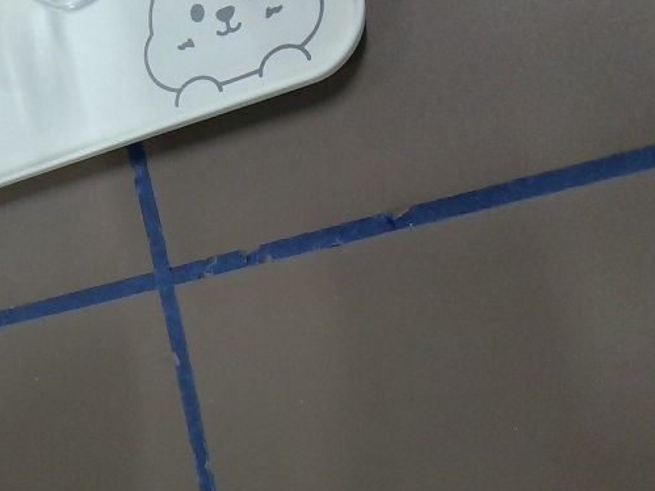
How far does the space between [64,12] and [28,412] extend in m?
0.24

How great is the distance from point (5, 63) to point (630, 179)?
345mm

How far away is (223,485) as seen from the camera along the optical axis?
1.053ft

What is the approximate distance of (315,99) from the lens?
0.30 m

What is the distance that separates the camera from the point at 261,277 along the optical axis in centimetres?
31.4

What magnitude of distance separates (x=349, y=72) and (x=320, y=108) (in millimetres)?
22

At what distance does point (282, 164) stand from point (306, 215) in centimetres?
2.9

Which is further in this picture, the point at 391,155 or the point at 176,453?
the point at 176,453

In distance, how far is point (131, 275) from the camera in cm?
33.6

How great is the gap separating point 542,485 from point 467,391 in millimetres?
52

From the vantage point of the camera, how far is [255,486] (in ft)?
1.04

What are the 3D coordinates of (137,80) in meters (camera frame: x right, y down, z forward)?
(-0.105, -0.091, 0.332)

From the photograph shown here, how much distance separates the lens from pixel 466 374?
0.28 m

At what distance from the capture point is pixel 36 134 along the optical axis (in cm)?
35.1

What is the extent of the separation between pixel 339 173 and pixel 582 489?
18.2 cm

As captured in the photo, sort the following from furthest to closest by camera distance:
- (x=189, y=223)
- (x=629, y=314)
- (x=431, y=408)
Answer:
1. (x=189, y=223)
2. (x=431, y=408)
3. (x=629, y=314)

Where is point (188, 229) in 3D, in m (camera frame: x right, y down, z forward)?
(-0.075, -0.009, 0.326)

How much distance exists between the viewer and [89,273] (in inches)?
13.55

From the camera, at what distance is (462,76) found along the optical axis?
28.5 cm

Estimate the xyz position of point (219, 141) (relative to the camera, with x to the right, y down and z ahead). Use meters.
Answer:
(-0.057, -0.055, 0.320)

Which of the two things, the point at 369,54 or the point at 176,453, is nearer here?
the point at 369,54

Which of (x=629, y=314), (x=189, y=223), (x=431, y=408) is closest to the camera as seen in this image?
(x=629, y=314)
